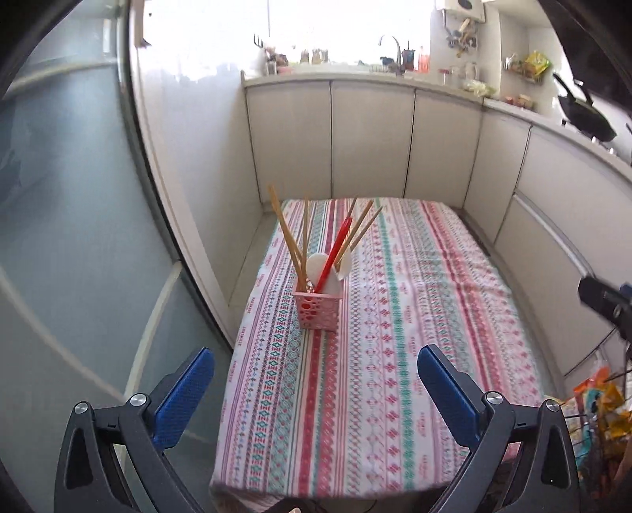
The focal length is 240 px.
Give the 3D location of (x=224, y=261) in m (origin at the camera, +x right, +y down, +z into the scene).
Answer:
(-0.350, -0.061, 0.868)

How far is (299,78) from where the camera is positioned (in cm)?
83.2

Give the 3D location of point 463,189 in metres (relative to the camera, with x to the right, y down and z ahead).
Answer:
(0.864, -0.521, 1.186)

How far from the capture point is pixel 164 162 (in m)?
0.300

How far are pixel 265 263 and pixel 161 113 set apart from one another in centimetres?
41.0

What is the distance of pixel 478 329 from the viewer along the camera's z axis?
0.418 metres

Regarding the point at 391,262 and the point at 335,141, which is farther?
the point at 335,141

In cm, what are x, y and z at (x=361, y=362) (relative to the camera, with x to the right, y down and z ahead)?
(7.6, 14.5, 39.2)

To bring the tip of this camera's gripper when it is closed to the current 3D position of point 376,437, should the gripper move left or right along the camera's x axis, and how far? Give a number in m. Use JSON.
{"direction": "right", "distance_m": 0.089}

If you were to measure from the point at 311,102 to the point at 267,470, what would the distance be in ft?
4.227

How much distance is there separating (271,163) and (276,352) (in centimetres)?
106.6

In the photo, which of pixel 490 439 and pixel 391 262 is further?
pixel 391 262

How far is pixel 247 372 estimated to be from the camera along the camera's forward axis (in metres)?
0.377

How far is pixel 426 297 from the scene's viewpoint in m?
0.487

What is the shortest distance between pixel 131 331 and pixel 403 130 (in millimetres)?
1292

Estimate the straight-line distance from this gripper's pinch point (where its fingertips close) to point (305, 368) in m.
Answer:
0.282

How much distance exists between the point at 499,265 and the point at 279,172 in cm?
124.0

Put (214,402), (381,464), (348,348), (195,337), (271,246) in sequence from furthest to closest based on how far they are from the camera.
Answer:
(271,246)
(214,402)
(195,337)
(348,348)
(381,464)

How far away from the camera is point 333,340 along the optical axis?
0.425 metres

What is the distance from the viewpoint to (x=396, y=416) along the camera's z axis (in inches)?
12.60

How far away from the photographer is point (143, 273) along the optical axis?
0.295 m

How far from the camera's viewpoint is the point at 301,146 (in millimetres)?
1097

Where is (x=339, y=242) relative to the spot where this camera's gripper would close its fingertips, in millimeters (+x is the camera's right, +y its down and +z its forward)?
(33, -87, 234)

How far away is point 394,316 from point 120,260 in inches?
18.62

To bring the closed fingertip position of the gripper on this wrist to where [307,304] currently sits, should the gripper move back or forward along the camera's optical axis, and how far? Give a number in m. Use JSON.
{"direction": "forward", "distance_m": 0.260}

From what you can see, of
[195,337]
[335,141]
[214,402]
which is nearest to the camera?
[195,337]

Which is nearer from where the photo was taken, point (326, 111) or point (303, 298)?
point (303, 298)
